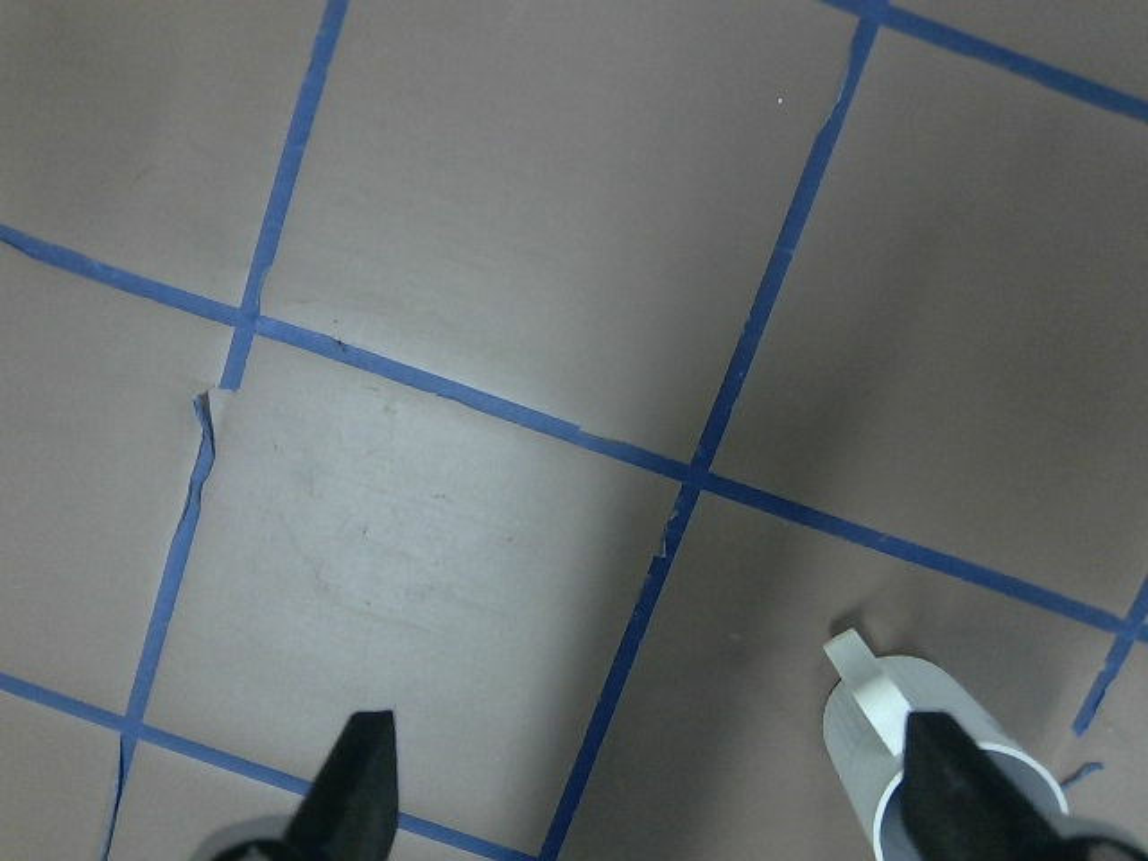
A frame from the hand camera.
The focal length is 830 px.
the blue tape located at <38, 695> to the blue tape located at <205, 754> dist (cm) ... 9.7
